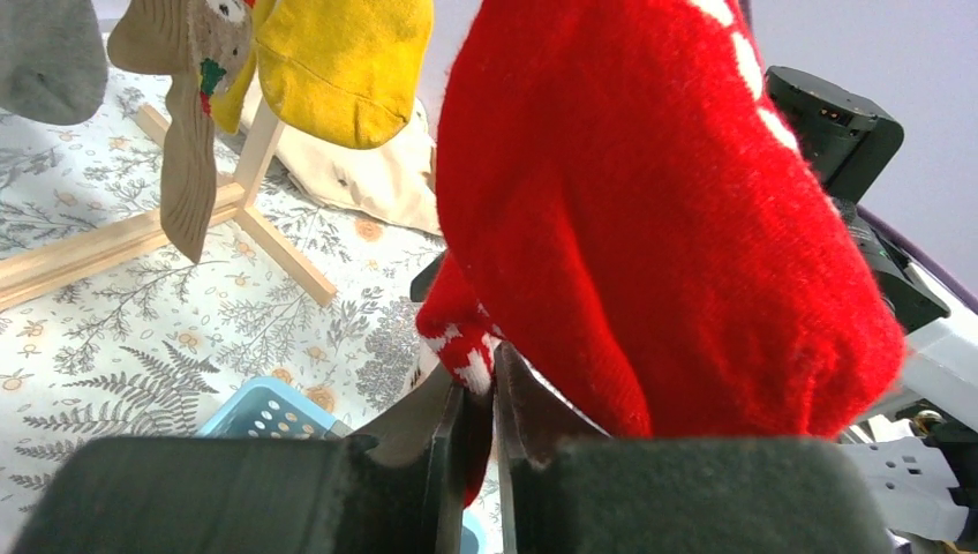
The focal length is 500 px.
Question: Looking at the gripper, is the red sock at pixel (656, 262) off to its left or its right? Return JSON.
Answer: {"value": "right"}

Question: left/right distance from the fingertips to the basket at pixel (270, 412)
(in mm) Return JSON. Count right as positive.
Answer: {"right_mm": -157}

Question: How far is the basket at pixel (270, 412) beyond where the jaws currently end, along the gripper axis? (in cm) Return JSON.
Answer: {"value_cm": 7.5}

